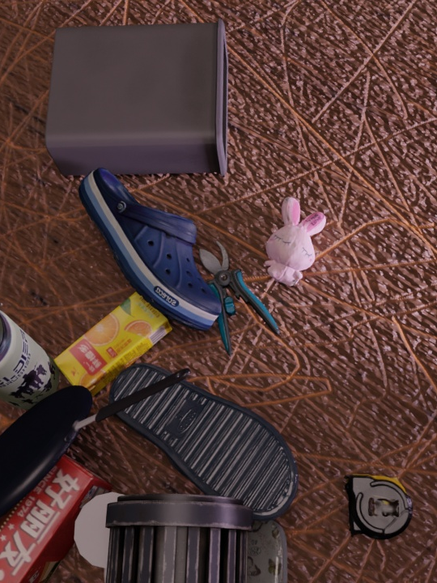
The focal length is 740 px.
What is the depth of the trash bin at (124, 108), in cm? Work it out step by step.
Opposite edges: (48, 98), (226, 98)
Actual span across the view ~ 23.3 cm
Span in the image = 226 - 48 = 178 px
Depth = focal length * actual span / span in the image = 740 * 23.3 / 178 = 96.9 cm
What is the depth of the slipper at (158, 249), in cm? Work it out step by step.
Opposite edges: (107, 170), (202, 330)
Actual span across the view ~ 22.5 cm
Span in the image = sqrt((202 - 107)**2 + (330 - 170)**2) = 186 px
Depth = focal length * actual span / span in the image = 740 * 22.5 / 186 = 89.5 cm
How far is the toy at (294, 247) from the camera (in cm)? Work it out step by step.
Opposite edges: (318, 211), (288, 286)
Actual span across the view ~ 10.1 cm
Span in the image = sqrt((318 - 288)**2 + (286 - 211)**2) = 81 px
Depth = focal length * actual span / span in the image = 740 * 10.1 / 81 = 92.3 cm
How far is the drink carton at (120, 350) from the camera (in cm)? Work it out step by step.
Opposite edges: (68, 382), (155, 308)
Actual span across the view ~ 13.7 cm
Span in the image = sqrt((155 - 68)**2 + (382 - 308)**2) = 114 px
Depth = focal length * actual span / span in the image = 740 * 13.7 / 114 = 88.9 cm
